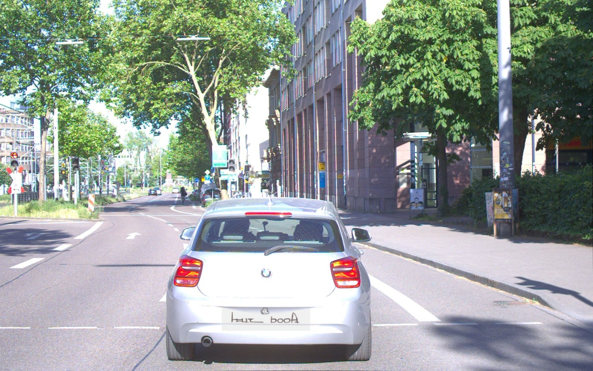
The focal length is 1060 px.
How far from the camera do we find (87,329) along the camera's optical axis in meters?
11.7

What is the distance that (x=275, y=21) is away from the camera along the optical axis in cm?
6855

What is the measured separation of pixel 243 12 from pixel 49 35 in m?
22.8

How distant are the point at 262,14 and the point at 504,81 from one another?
41.1 meters

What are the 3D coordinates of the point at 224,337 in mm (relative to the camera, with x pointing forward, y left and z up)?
(8180, 541, -1194)

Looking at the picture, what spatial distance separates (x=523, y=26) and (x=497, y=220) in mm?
5659

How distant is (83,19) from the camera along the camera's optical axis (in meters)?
57.4

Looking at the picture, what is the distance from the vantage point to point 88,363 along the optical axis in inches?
375

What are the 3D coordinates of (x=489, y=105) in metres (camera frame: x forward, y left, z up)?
(29.65, -5.47, 2.11)

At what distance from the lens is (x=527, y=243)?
25.5 metres

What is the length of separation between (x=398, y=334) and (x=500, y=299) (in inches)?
159

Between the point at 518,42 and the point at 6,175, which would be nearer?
the point at 518,42

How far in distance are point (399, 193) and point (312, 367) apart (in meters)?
43.3

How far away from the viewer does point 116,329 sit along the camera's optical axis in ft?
38.6

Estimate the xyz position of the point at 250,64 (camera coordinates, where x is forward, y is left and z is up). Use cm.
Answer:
(7838, 324, 859)

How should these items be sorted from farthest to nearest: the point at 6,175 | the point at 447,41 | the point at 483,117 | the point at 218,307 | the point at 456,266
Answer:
the point at 6,175
the point at 483,117
the point at 447,41
the point at 456,266
the point at 218,307

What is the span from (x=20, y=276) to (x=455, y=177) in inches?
1403

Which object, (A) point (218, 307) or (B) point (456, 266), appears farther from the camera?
(B) point (456, 266)

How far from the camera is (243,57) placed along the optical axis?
259 ft

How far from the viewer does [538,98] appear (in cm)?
2962

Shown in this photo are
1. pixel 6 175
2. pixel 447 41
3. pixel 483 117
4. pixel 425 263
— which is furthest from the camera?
pixel 6 175

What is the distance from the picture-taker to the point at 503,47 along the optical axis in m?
30.3

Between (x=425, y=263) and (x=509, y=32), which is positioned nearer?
(x=425, y=263)
